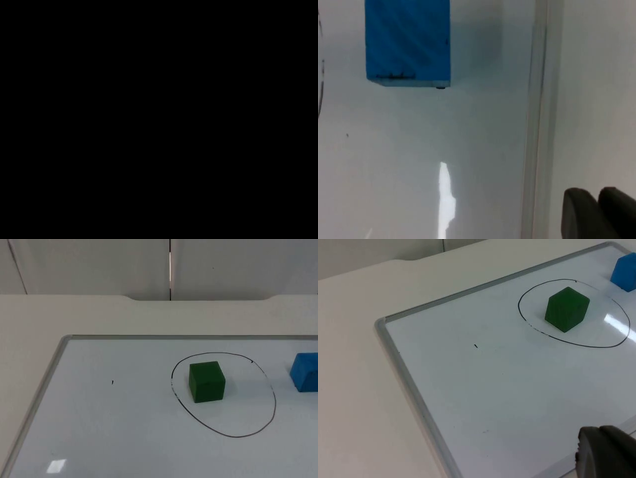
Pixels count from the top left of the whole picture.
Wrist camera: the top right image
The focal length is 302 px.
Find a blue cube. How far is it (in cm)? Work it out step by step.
Location: (408, 41)
Edge pixels: (365, 44), (449, 44)
Span in pixels = 449 - 365 = 84 px
Actual span ≈ 5.0 cm
Depth = focal length · actual span / span in pixels = 302 · 5.0 / 84 = 18.0 cm
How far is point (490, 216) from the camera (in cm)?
24.2
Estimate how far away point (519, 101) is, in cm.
24.1
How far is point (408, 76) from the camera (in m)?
0.187
